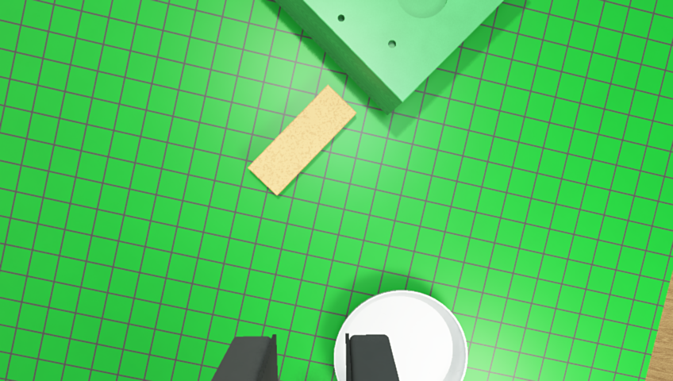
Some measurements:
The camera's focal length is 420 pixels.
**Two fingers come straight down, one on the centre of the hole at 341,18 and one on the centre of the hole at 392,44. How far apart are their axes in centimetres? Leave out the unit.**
4.4

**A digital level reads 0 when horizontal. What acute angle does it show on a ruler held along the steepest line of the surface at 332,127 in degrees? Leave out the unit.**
0

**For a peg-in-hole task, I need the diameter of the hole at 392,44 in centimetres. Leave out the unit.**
0.6

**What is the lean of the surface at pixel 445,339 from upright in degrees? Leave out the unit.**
90

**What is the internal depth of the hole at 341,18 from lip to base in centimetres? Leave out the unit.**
0.9

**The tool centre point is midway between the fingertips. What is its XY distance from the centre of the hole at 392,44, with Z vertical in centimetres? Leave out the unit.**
17.2

